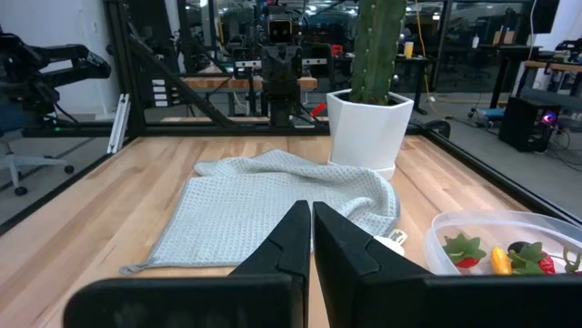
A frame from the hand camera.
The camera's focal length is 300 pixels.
Between pixel [120, 268] and pixel [61, 114], the object deeper in the scene is pixel [61, 114].
The 3D distance between pixel [120, 268] and pixel [103, 248] comes to 0.051 meters.
The camera is separated from pixel [516, 79] by 3.500 meters.
Of pixel [525, 23] and pixel [132, 80], the one in front from the camera's view is pixel [132, 80].
Pixel [103, 248] is at a depth of 0.349 meters.
The estimated distance from pixel [516, 79] to pixel [525, 23] is 0.623 meters.
The camera sees pixel [55, 127] at a depth of 0.741 meters.
